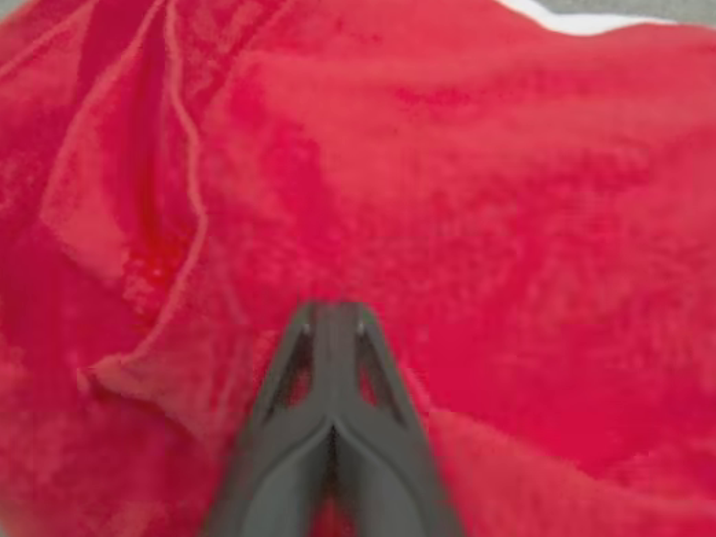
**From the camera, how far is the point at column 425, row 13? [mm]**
145 mm

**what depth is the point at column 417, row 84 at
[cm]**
13.2 cm

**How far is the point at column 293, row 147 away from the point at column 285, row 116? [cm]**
0.7 cm

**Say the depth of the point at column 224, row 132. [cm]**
12.4 cm

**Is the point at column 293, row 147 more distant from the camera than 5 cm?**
yes

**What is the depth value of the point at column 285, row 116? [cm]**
12.5 cm

